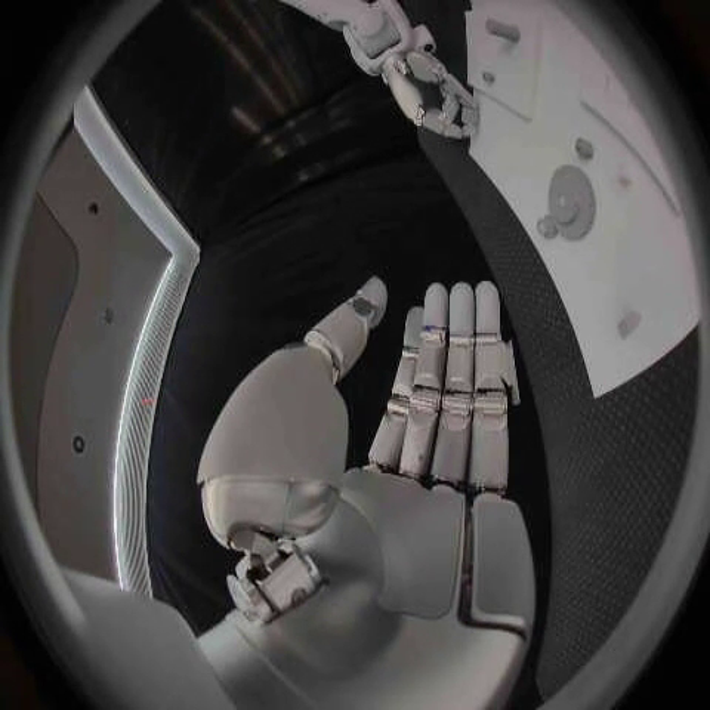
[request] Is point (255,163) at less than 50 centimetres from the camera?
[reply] No.
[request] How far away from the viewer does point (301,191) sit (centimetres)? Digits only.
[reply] 125.9
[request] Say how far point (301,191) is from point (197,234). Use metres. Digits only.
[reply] 1.162
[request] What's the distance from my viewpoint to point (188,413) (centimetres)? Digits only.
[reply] 95.1
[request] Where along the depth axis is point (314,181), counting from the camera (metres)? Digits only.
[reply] 1.192
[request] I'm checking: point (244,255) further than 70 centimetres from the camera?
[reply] Yes.
